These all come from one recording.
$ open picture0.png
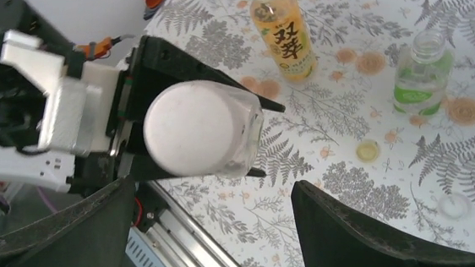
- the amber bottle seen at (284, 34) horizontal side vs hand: right
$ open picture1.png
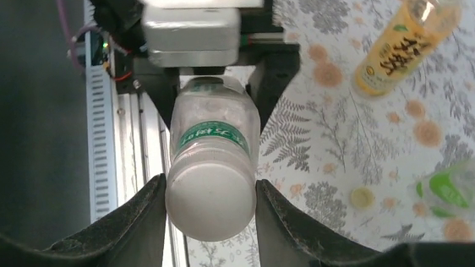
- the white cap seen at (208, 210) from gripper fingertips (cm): 1.4
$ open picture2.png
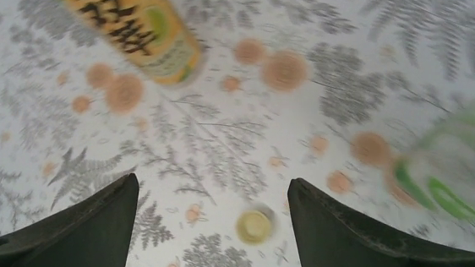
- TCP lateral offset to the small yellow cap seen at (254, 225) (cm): 3.6 to the right
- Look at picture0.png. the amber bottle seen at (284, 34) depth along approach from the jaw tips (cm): 31.8
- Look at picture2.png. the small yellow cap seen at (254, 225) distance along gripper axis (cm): 5.5
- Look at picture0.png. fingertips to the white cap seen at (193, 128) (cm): 2.9
